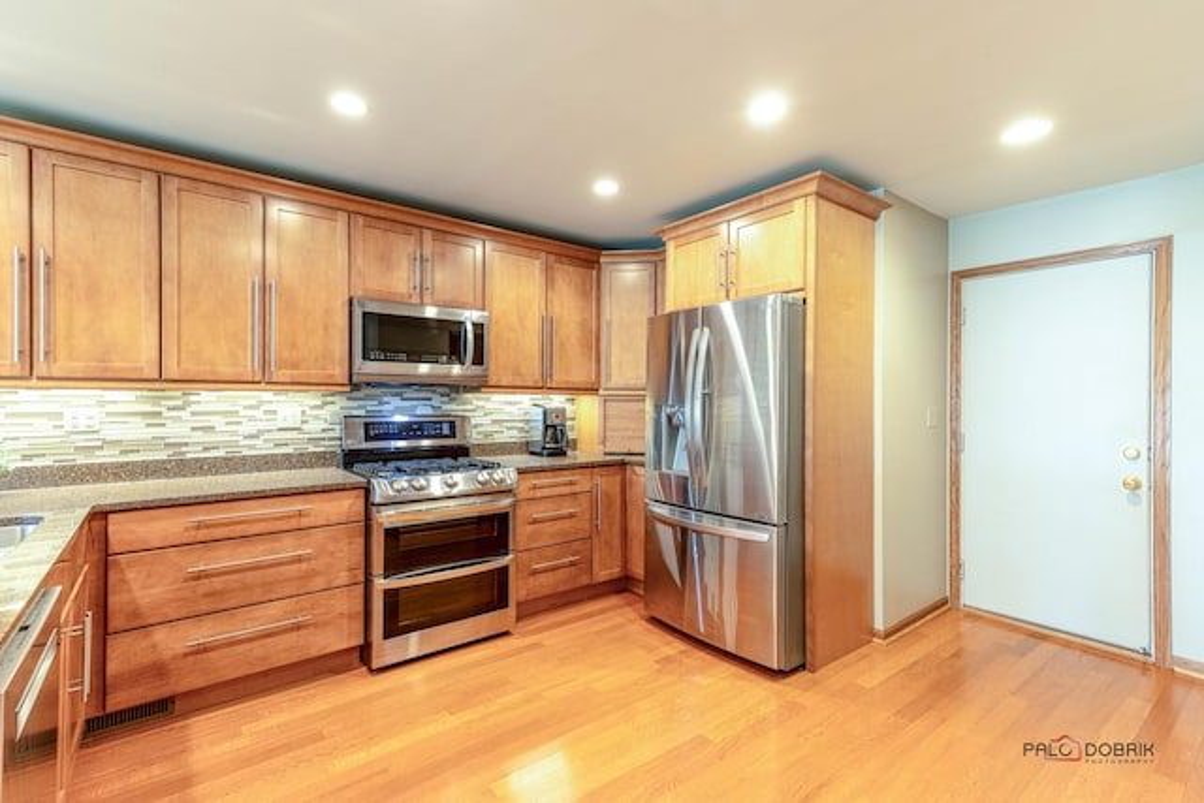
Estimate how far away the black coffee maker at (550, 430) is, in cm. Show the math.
Opposite edges: (547, 405), (548, 456)
True size ≈ 33.9 cm
Size in pixels = √((548 - 547)² + (456 - 405)²) = 51 px
Focal length ≈ 570 px
Distance = focal length · true size / size in pixels = 570 · 33.9 / 51 = 378.9 cm
